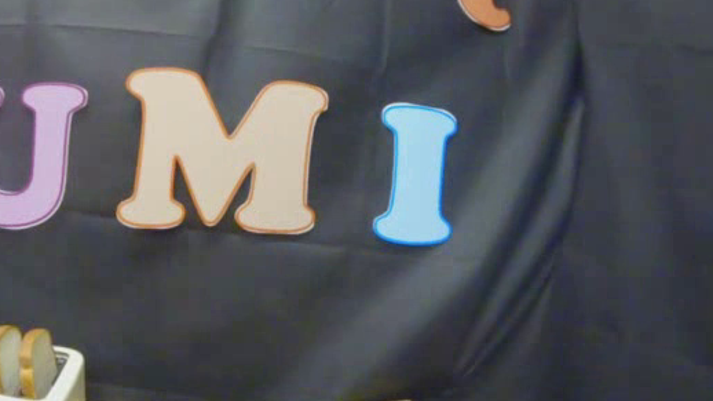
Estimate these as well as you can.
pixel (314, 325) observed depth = 0.81 m
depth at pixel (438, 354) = 0.90 m
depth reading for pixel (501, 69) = 0.96 m
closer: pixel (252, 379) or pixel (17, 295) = pixel (17, 295)
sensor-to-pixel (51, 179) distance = 0.62 m
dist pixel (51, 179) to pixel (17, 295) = 0.25 m
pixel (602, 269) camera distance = 0.87 m
